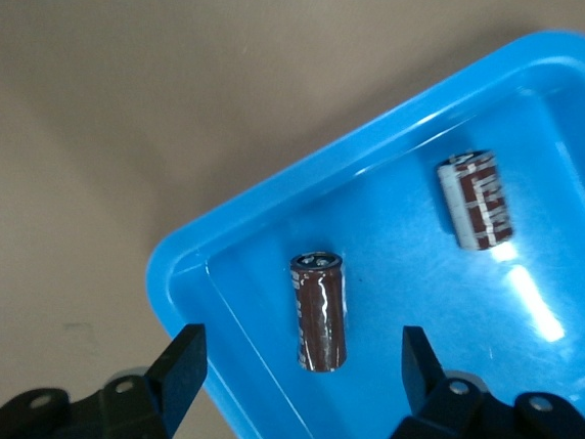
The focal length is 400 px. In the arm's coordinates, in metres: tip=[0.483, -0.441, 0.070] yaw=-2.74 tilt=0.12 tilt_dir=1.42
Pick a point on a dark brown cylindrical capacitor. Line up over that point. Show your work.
Dark brown cylindrical capacitor: pixel (317, 275)
Spot straight below the gripper: (314, 302)
Offset right in the image ≈ 0.002 m
Offset up in the image ≈ 0.015 m
Image right, in the arm's axes = (cos(yaw), sin(yaw)) = (cos(-2.74), sin(-2.74)) = (-0.920, -0.391)
Image up, in the arm's axes = (-sin(yaw), cos(yaw)) = (0.391, -0.920)
Move = offset right * image right + offset up * image up = 0.002 * (-0.920, -0.391) + 0.015 * (0.391, -0.920) = (0.004, -0.015) m
New position = tip + move = (0.483, -0.441) + (0.004, -0.015) = (0.487, -0.456) m
Length of the move = sqrt(0.004^2 + (-0.015)^2) = 0.016 m
Lined up before the move (within 0.02 m)? 0.016 < 0.02, so yes
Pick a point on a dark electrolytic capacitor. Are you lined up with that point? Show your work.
Dark electrolytic capacitor: pixel (469, 178)
Spot straight below the gripper: (314, 302)
Offset right in the image ≈ 0.078 m
Offset up in the image ≈ 0.066 m
Image right, in the arm's axes = (cos(yaw), sin(yaw)) = (cos(-2.74), sin(-2.74)) = (-0.920, -0.391)
Image up, in the arm's axes = (-sin(yaw), cos(yaw)) = (0.391, -0.920)
Move = offset right * image right + offset up * image up = 0.078 * (-0.920, -0.391) + 0.066 * (0.391, -0.920) = (-0.046, -0.091) m
New position = tip + move = (0.483, -0.441) + (-0.046, -0.091) = (0.437, -0.532) m
Length of the move = sqrt((-0.046)^2 + (-0.091)^2) = 0.102 m
Lined up (within 0.02 m)? 0.102 >= 0.02, so no
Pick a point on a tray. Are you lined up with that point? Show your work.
Tray: pixel (546, 311)
Spot straight below the gripper: (314, 302)
Offset right in the image ≈ 0.135 m
Offset up in the image ≈ -0.018 m
Image right, in the arm's axes = (cos(yaw), sin(yaw)) = (cos(-2.74), sin(-2.74)) = (-0.920, -0.391)
Image up, in the arm's axes = (-sin(yaw), cos(yaw)) = (0.391, -0.920)
Move = offset right * image right + offset up * image up = 0.135 * (-0.920, -0.391) + (-0.018) * (0.391, -0.920) = (-0.131, -0.036) m
New position = tip + move = (0.483, -0.441) + (-0.131, -0.036) = (0.352, -0.477) m
Length of the move = sqrt((-0.131)^2 + (-0.036)^2) = 0.136 m
Lined up (within 0.02 m)? 0.136 >= 0.02, so no
